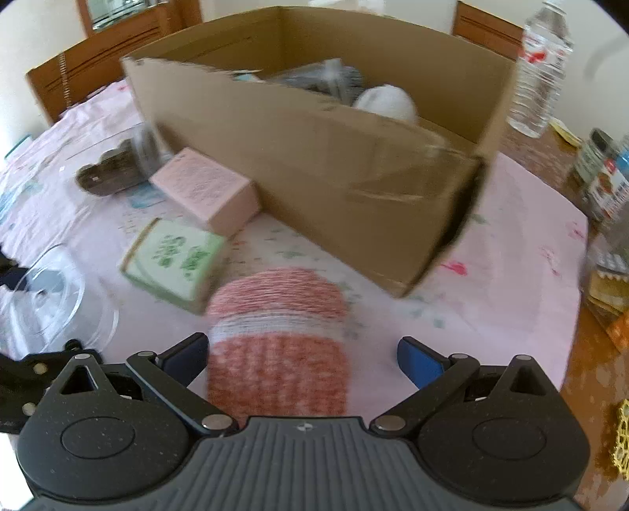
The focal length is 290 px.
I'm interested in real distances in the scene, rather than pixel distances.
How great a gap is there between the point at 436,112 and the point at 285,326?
0.907 feet

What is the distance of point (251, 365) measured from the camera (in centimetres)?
10.8

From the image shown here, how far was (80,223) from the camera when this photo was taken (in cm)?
20.8

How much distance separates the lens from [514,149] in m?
0.263

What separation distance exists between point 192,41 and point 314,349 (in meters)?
0.308

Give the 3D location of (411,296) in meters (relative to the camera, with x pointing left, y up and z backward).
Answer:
(-0.064, -0.016, -0.166)

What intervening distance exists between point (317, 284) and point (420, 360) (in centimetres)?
5.5

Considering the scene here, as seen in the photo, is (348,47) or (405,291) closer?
(405,291)

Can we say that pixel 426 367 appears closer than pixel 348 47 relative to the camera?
Yes

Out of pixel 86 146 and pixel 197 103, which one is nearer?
pixel 197 103

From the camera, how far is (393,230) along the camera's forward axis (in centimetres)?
12.4

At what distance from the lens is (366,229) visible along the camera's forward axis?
0.137 meters

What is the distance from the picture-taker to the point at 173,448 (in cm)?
4.5

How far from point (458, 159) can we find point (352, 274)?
105 mm

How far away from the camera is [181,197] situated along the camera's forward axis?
175 mm

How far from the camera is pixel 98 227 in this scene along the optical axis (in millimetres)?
205

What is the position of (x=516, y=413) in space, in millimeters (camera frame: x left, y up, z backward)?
(-50, -34, -49)
